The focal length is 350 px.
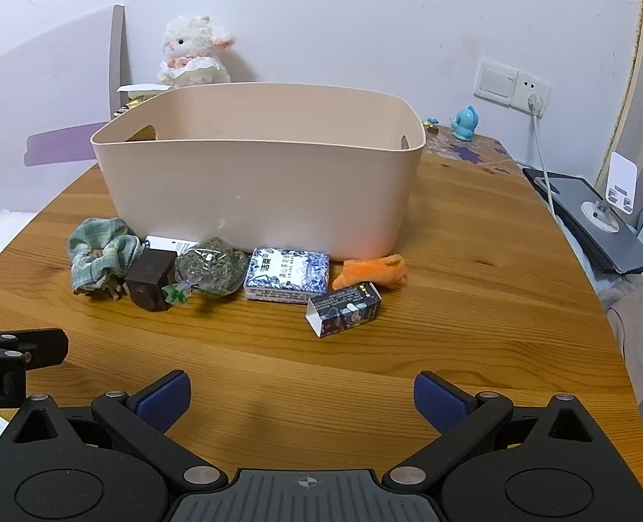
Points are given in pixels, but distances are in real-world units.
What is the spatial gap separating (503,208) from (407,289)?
24.6cm

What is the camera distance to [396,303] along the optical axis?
0.284m

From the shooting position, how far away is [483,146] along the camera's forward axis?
0.627 meters

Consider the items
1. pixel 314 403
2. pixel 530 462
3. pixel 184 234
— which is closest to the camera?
pixel 530 462

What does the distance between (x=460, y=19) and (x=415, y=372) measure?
2.224 feet

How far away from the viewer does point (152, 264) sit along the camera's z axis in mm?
257

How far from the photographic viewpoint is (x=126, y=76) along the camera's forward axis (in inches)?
26.54

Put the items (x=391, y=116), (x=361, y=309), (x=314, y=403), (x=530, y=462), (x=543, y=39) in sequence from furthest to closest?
(x=543, y=39) → (x=391, y=116) → (x=361, y=309) → (x=314, y=403) → (x=530, y=462)

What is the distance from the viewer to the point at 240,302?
274 millimetres

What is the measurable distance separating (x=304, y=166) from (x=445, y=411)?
189 millimetres

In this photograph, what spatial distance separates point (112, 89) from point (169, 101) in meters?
0.423

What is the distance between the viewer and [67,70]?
23.02 inches

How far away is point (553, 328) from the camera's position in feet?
0.891

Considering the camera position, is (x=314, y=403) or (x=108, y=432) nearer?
(x=108, y=432)

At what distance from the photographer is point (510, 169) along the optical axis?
55.4 cm

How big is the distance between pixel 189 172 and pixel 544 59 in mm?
747

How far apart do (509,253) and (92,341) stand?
42.0 centimetres

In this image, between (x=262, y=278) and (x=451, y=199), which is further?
(x=451, y=199)

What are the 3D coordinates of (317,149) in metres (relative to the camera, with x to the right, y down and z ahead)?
(-0.002, -0.077, 0.232)

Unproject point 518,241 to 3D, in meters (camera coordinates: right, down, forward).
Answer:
(0.239, -0.028, 0.375)

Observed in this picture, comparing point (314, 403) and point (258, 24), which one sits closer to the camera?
point (314, 403)

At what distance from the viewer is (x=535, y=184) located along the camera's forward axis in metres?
0.617

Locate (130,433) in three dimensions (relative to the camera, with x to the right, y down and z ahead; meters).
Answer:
(-0.043, 0.038, 0.063)
